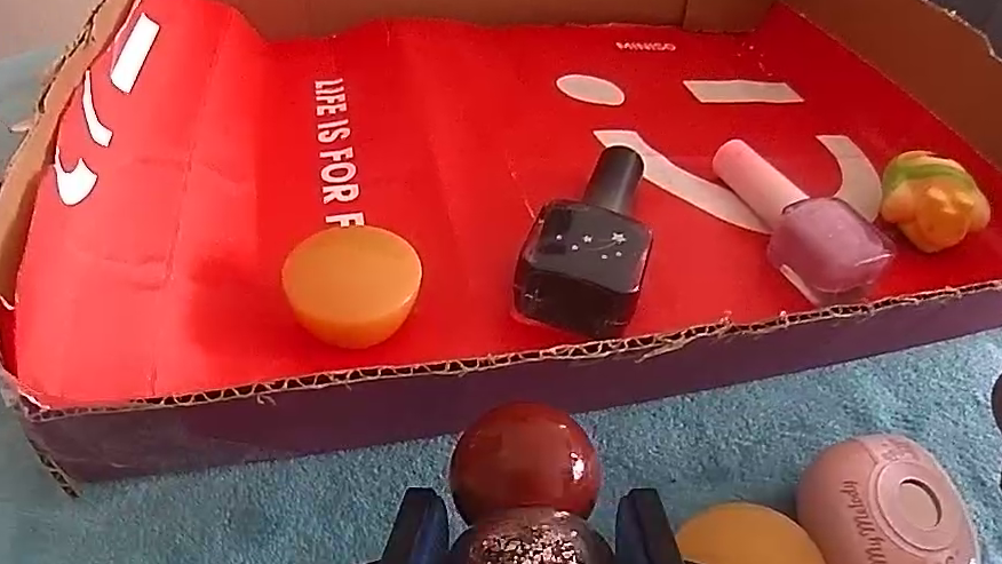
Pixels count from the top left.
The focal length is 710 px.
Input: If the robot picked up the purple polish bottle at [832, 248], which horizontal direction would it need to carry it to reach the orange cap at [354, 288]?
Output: left
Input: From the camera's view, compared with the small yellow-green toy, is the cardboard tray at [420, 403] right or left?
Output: left
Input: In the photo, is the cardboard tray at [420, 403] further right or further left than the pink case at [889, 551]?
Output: left
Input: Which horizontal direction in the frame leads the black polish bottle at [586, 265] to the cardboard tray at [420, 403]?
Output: left
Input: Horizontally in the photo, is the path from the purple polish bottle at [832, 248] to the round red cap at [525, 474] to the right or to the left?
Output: left
